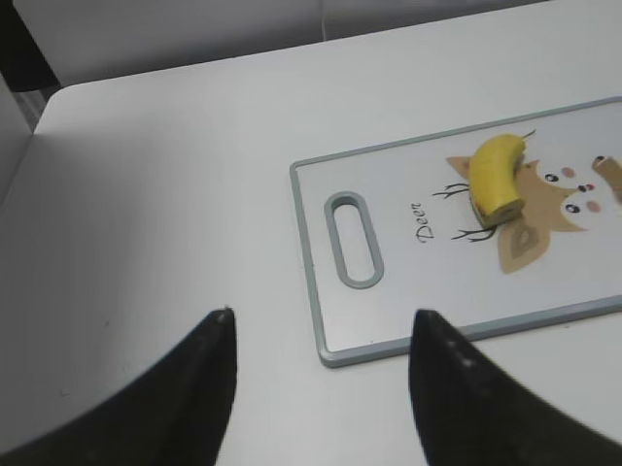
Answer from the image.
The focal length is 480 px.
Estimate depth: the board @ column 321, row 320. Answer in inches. Approximately 14.6 in.
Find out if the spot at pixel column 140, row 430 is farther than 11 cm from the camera No.
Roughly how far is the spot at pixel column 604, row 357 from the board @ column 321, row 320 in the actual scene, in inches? Approximately 7.9 in.
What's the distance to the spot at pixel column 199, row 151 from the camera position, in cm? Approximately 52.2 cm.
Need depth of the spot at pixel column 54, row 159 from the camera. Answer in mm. Approximately 537 mm.
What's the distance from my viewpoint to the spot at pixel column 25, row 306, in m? Approximately 0.413 m.
